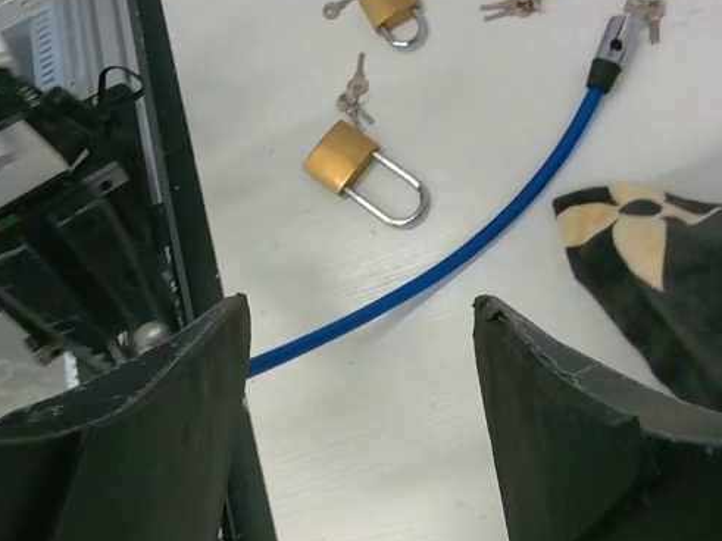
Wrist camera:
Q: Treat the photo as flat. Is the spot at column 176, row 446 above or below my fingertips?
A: below
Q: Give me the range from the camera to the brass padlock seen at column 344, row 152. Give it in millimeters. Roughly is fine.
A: 502 millimeters
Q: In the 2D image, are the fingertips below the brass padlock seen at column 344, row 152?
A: yes
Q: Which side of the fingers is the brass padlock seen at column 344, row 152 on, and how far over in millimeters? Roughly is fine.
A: 18 millimeters left
